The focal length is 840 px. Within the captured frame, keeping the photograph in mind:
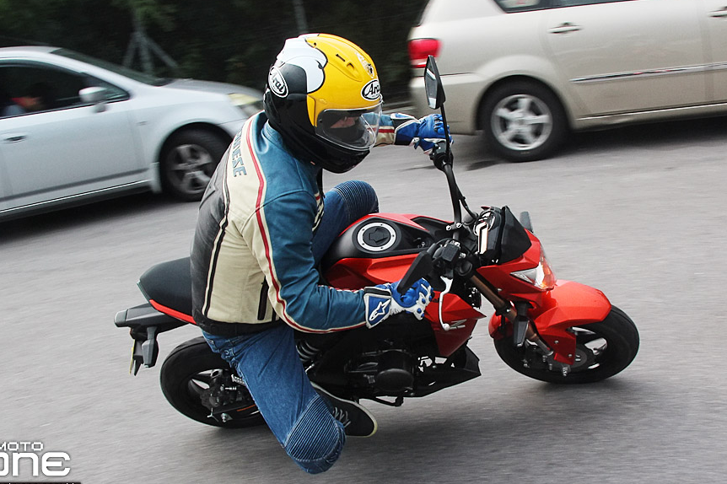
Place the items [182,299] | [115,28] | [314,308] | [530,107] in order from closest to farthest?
[314,308] < [182,299] < [530,107] < [115,28]

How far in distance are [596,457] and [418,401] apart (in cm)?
89

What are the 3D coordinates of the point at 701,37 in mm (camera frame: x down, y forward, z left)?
(-1604, 6557, -2648)

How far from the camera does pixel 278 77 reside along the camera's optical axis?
272cm

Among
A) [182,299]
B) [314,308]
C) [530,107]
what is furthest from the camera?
[530,107]

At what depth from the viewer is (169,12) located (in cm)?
1001

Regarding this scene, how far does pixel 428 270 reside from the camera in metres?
2.56

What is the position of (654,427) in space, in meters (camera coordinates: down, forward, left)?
(0.72, 3.27, -1.13)

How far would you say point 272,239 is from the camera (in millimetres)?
2664

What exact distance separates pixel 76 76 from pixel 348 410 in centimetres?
499

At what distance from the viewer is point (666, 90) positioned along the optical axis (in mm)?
6719

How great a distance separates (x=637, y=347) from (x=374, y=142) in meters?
1.41

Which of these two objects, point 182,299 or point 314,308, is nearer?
point 314,308

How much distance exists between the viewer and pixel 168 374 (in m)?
3.47

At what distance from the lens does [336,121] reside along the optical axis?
8.85 ft

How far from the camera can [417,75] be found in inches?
278

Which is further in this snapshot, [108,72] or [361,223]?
[108,72]

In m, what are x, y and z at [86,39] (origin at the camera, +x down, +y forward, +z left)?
(-2.47, 10.19, 3.38)

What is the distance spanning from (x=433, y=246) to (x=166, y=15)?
8.18 m

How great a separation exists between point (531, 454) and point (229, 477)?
122 cm

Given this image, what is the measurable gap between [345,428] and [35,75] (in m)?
5.13

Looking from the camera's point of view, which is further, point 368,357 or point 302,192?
point 368,357

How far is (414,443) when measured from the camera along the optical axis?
3.45 m
